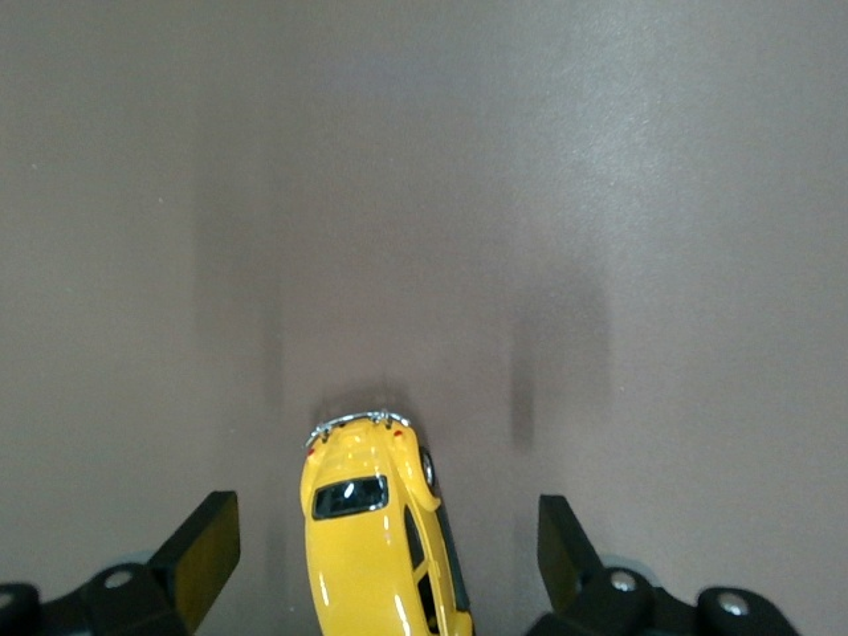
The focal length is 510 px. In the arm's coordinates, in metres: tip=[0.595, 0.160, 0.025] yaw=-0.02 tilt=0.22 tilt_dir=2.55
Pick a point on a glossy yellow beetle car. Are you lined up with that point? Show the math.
Glossy yellow beetle car: pixel (376, 543)
Spot straight below the gripper: (393, 506)
Gap right in the image ~ -0.003 m
Gap up in the image ~ -0.008 m
Image right, in the arm's axes = (cos(yaw), sin(yaw)) = (cos(-0.02), sin(-0.02)) = (1.000, -0.020)
Image up, in the arm's axes = (-sin(yaw), cos(yaw)) = (0.020, 1.000)
Move = gap right * image right + gap up * image up = -0.003 * (1.000, -0.020) + (-0.008) * (0.020, 1.000) = (-0.003, -0.008) m
Target = tip + move = (0.595, 0.160) + (-0.003, -0.008) = (0.592, 0.152) m
Distance to move = sqrt((-0.003)**2 + (-0.008)**2) = 0.009 m
Lined up (within 0.02 m)? 0.009 < 0.02, so yes
